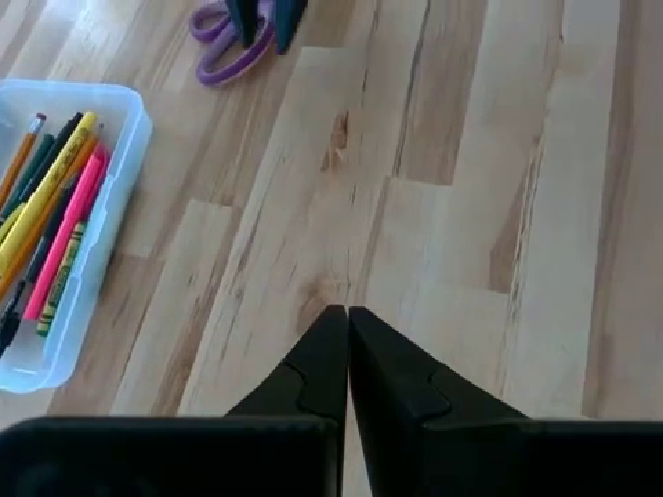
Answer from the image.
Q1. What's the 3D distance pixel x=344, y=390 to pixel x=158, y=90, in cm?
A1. 35.5 centimetres.

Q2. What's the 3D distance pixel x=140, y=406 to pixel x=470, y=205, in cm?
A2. 24.4 centimetres.

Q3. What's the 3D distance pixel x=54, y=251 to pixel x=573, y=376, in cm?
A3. 33.8 centimetres.

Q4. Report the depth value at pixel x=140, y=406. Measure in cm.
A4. 27.2 centimetres.

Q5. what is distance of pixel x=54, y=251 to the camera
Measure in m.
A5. 0.303 metres.

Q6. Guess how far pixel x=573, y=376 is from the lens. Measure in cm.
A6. 24.8 centimetres.

